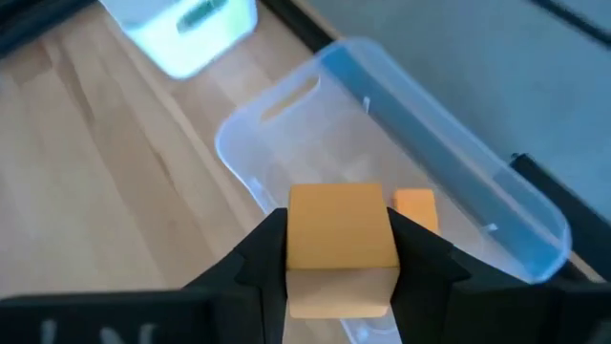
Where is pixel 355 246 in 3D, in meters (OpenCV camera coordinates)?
(0.013, 0.019, 0.080)

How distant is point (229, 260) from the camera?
0.221 feet

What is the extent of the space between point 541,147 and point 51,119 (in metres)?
1.34

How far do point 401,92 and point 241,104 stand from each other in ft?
0.54

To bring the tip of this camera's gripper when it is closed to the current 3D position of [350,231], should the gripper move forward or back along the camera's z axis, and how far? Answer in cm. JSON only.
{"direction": "back", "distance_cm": 2.6}

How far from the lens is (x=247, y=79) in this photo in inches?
13.09

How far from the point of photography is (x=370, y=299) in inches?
3.34

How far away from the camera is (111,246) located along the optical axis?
0.29m

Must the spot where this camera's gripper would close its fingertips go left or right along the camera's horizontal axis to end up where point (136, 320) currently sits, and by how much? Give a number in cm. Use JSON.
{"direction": "left", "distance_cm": 3.0}

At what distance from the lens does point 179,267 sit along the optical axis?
0.27 meters

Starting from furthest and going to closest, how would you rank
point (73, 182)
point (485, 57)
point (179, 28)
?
point (485, 57)
point (73, 182)
point (179, 28)

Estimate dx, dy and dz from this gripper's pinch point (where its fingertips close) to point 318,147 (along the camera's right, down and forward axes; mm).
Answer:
(2, -43, 185)

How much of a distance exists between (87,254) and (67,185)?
0.263ft

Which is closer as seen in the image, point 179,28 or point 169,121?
point 179,28

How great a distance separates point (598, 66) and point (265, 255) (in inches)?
63.61

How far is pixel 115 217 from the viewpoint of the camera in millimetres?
297

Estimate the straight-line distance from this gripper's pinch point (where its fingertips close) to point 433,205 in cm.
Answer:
16.9

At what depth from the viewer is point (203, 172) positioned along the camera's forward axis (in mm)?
302

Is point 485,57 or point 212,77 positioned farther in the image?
point 485,57

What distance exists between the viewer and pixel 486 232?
247mm

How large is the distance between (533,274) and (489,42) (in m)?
1.29

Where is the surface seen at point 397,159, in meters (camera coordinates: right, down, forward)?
(0.084, -0.013, 0.281)

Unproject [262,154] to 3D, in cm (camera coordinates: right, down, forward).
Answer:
(-4.2, -1.8, 30.0)

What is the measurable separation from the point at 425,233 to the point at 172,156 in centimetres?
28.6

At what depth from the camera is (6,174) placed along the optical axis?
0.33 meters

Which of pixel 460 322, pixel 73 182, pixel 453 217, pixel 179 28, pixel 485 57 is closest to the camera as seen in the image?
pixel 460 322

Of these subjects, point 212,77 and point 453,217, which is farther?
point 212,77
